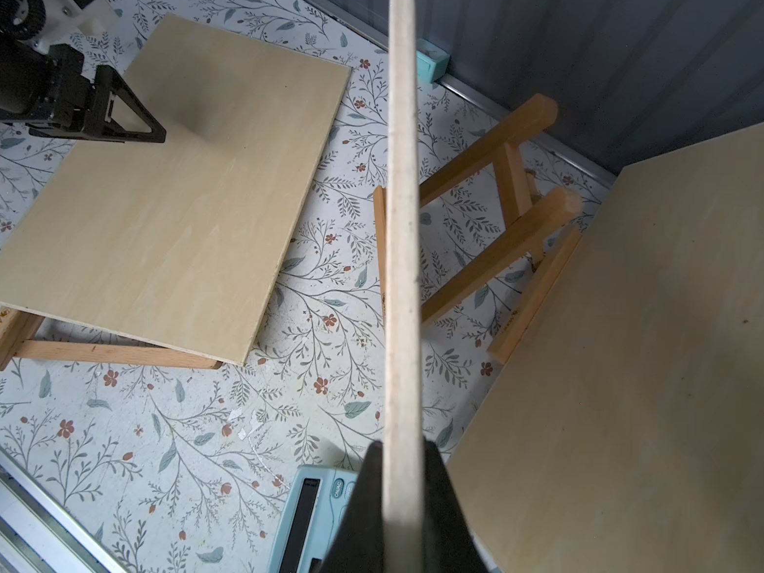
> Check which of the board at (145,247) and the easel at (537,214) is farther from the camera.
That would be the board.
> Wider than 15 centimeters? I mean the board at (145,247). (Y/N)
Y
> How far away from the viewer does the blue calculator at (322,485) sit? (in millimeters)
The depth is 347 millimeters.
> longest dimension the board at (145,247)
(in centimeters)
That's around 43.2 centimeters.
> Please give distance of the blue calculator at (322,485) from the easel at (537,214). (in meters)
I'd say 0.328 meters.
